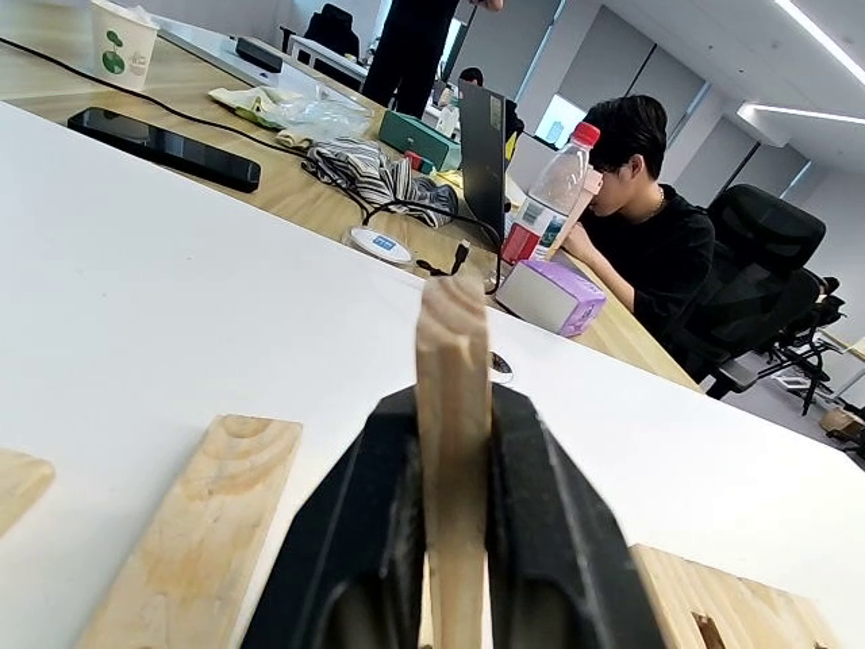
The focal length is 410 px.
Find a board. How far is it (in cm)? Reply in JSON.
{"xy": [179, 588], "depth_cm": 12.7}
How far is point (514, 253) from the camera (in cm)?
58.7
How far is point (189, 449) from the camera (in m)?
0.179
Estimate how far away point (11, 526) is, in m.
0.129
